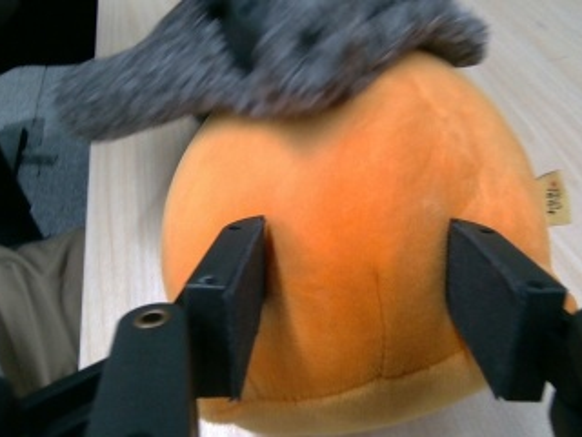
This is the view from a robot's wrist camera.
Camera-to-grey cloth seen at (295, 55) range? 9.9 cm
Depth of the toy seen at (359, 246) from the viewer? 8.8 cm
Compare the depth of pixel (513, 268) and pixel (286, 399). Which is farther? pixel (286, 399)
